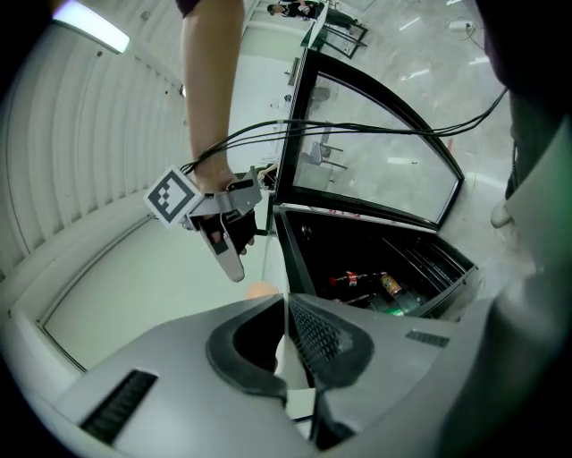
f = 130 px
Quick one: how much further out is the point at column 177, row 238 than the point at column 224, row 182?
Options: 1.13 m | 0.56 m
-> 1.13 m
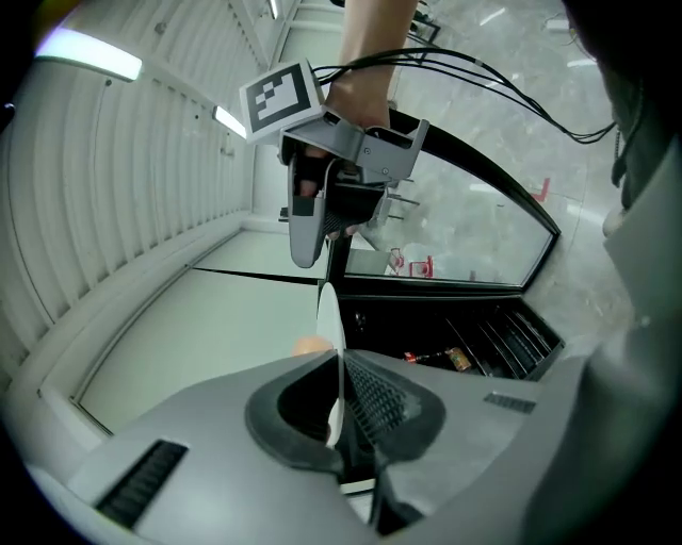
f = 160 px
Quick one: how much further out is the point at column 227, row 184 than the point at column 199, row 246?
Options: 0.82 m | 0.47 m
-> 0.82 m
